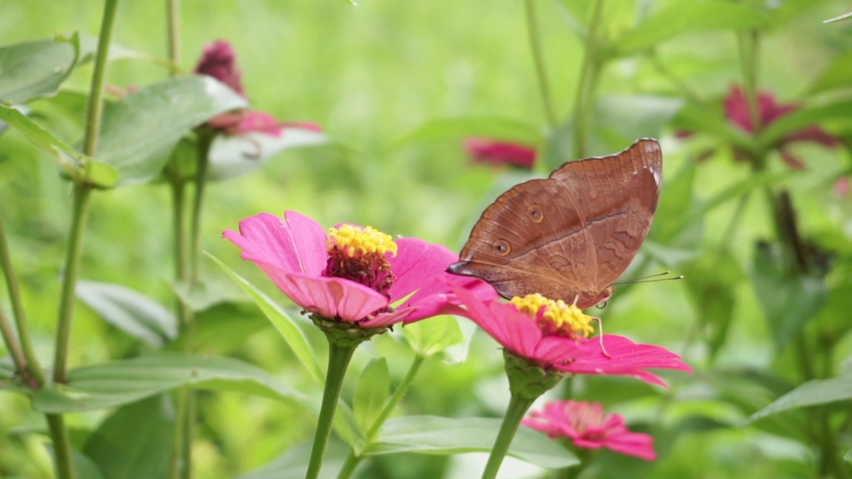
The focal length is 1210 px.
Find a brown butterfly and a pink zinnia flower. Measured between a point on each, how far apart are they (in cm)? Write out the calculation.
Brown butterfly: pixel (568, 228), depth ≈ 23.2 cm
Pink zinnia flower: pixel (353, 270), depth ≈ 20.5 cm
Offset in the image plane ≈ 4.0 cm
Depth offset = 23.2 − 20.5 = 2.7 cm
Distance = √(offset in the image plane² + depth offset²) = √(4.0² + 2.7²) = 4.8 cm
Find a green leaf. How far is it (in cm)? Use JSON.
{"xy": [156, 381], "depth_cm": 23.3}
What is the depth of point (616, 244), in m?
0.233
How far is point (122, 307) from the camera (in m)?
0.297
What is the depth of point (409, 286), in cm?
21.7
